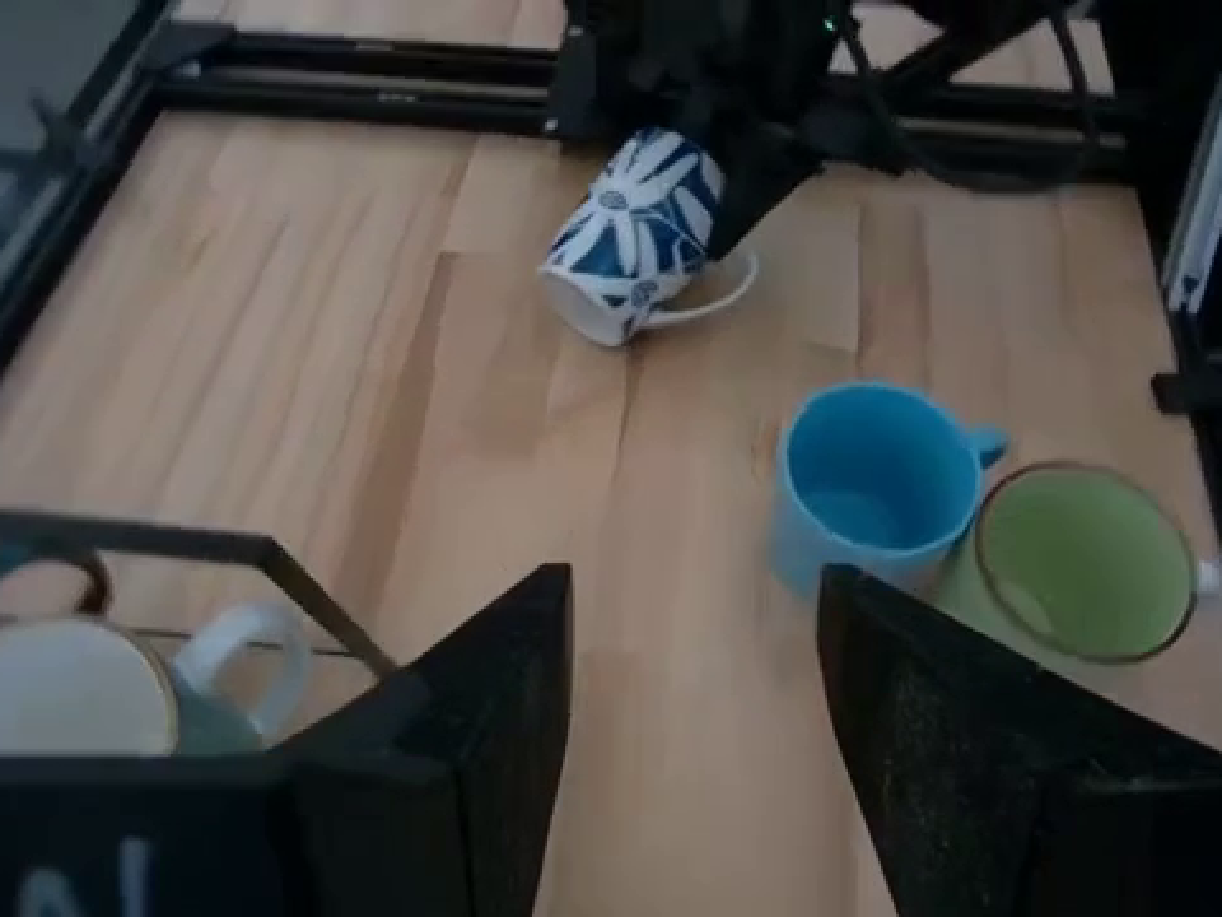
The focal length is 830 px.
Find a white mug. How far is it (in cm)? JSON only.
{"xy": [625, 258], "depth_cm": 46.5}
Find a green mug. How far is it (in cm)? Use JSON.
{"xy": [1073, 582], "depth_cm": 38.3}
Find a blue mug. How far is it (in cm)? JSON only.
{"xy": [879, 462], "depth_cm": 42.5}
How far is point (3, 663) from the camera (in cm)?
25.4
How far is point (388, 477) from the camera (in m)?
0.472
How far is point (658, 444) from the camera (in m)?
0.483
